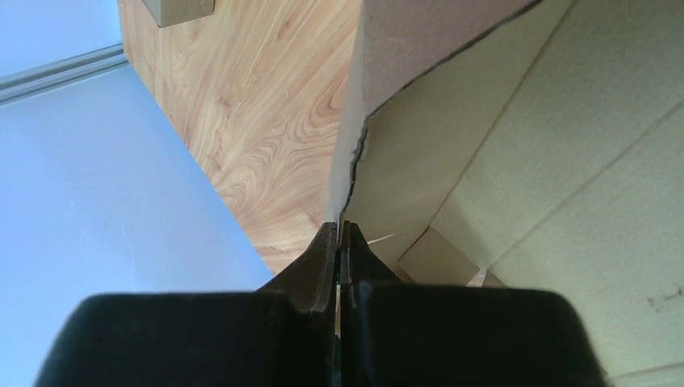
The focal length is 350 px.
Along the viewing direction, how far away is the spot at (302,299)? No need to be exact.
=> Maybe 3 inches.
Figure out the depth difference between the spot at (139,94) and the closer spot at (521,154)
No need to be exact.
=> Just about 20 inches.
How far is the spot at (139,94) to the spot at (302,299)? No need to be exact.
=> The distance is about 30 inches.
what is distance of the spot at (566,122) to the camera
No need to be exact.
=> The spot at (566,122) sits about 6 inches away.
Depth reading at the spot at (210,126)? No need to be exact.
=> 20 inches or so.
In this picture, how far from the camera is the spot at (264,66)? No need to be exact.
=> Depth: 12 inches.
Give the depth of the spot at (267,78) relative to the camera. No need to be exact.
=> That's 13 inches.
